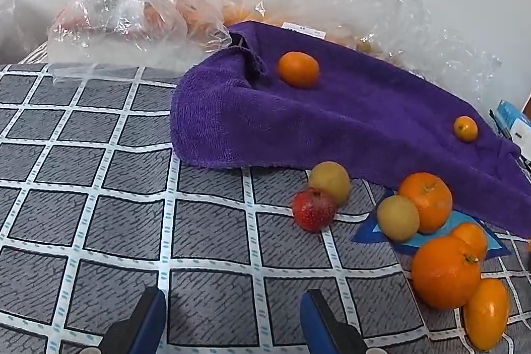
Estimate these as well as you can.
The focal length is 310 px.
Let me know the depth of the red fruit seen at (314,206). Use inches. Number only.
5.9
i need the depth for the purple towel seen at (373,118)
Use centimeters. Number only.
26.1
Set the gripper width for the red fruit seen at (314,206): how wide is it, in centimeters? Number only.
2.3
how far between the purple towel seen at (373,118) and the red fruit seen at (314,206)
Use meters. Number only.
0.169
